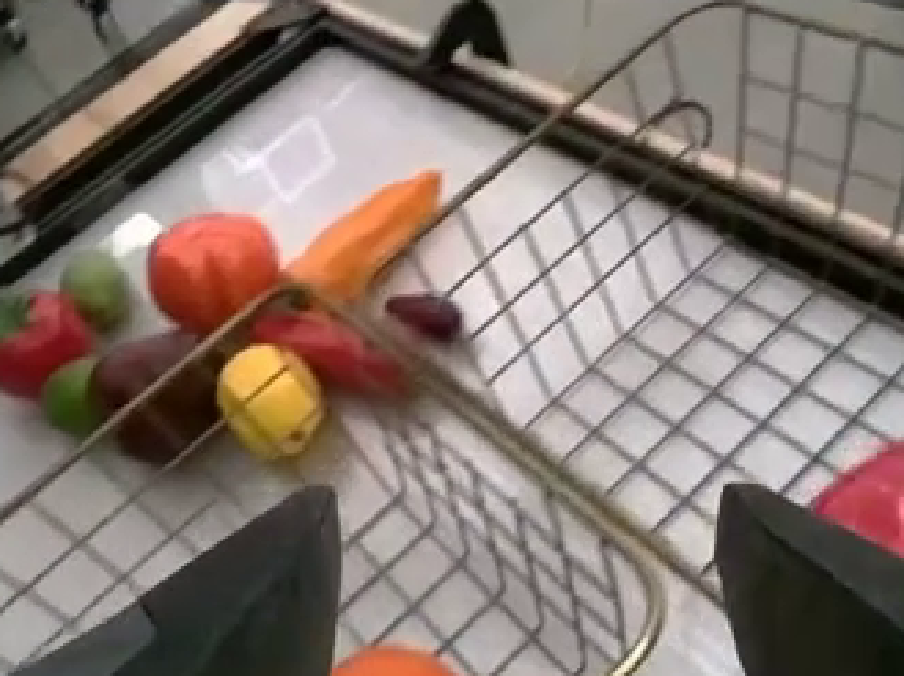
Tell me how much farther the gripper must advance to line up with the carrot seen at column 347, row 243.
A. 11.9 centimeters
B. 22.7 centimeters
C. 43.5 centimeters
C
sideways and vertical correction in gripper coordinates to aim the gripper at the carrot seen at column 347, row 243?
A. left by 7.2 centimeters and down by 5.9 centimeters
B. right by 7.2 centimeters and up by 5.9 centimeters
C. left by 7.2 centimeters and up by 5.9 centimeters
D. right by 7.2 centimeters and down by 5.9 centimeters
A
